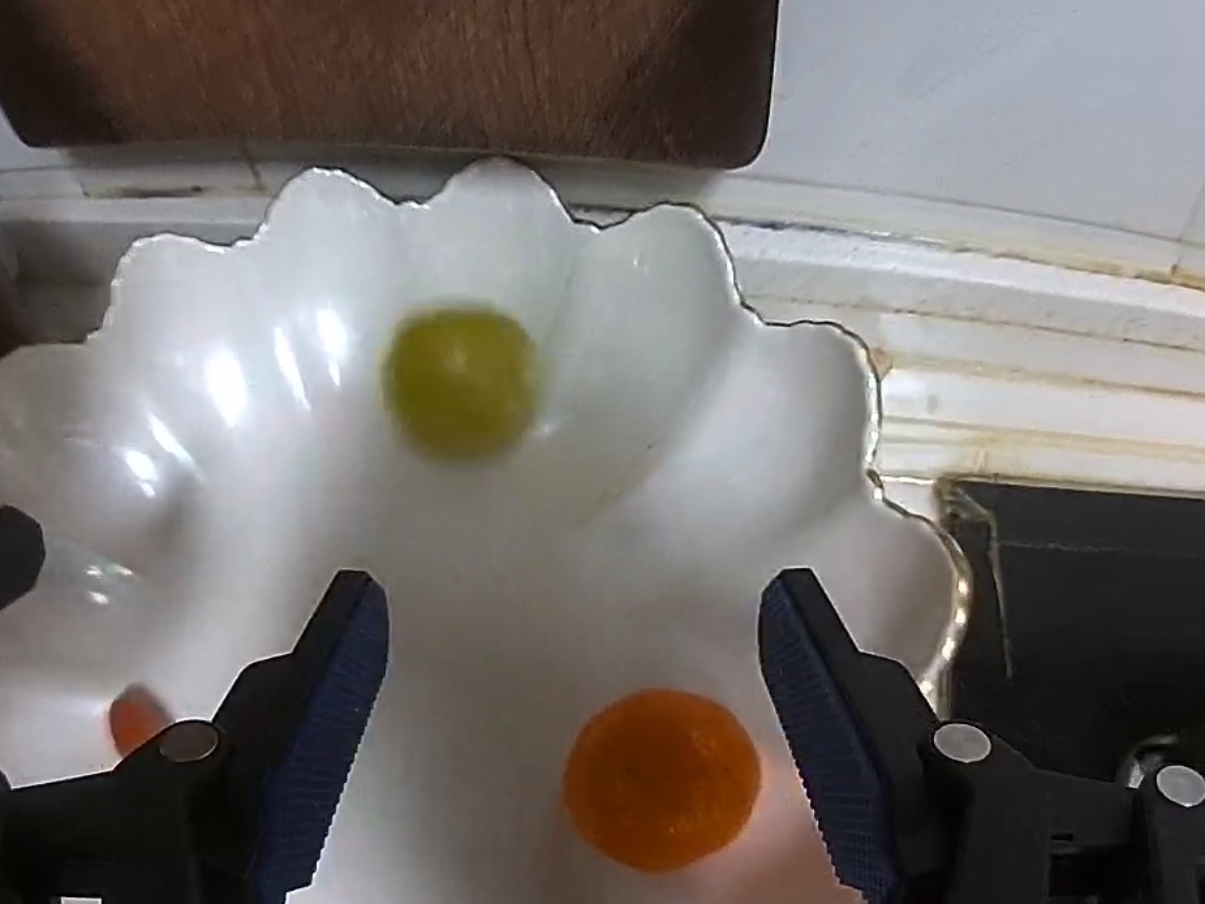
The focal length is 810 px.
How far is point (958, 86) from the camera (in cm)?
19.9
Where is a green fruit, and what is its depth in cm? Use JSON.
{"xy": [459, 381], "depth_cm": 24.6}
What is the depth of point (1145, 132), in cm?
18.9
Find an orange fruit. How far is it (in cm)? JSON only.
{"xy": [663, 779], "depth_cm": 15.7}
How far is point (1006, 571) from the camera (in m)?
0.216
